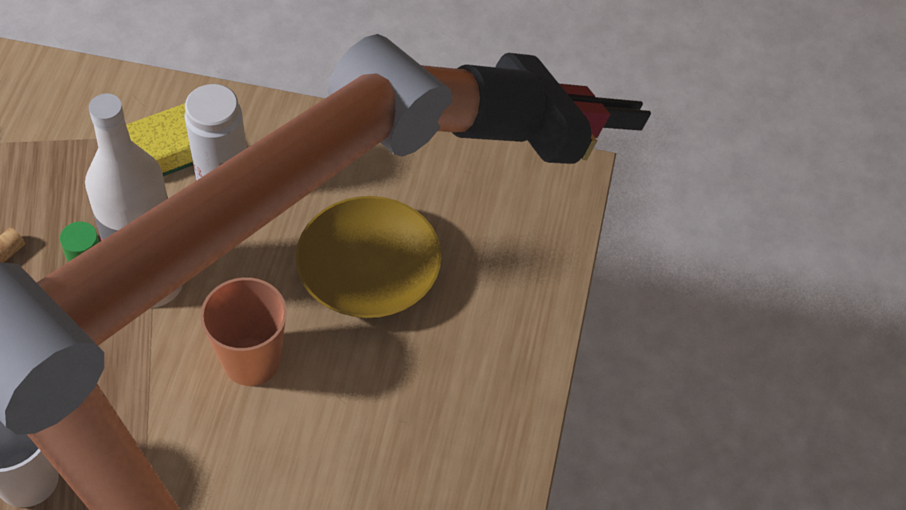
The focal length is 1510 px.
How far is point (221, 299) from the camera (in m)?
1.554
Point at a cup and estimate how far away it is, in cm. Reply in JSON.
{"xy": [245, 326], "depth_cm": 160.3}
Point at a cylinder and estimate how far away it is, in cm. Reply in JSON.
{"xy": [78, 239], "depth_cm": 164.9}
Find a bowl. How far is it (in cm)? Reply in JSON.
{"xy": [368, 256], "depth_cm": 167.9}
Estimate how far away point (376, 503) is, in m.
1.521
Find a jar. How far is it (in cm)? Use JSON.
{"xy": [214, 127], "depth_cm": 161.1}
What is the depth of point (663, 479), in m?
2.510
